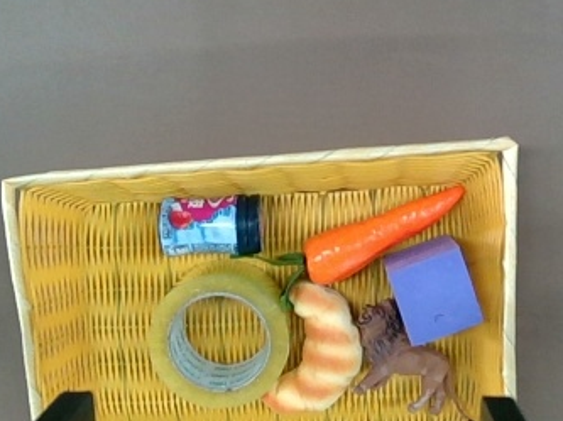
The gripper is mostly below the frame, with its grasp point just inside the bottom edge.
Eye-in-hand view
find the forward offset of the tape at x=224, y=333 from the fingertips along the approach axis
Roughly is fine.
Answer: 40 cm.
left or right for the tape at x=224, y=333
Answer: Left.
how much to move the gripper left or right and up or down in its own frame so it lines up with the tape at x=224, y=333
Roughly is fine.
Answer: Left by 8 cm, then down by 13 cm.
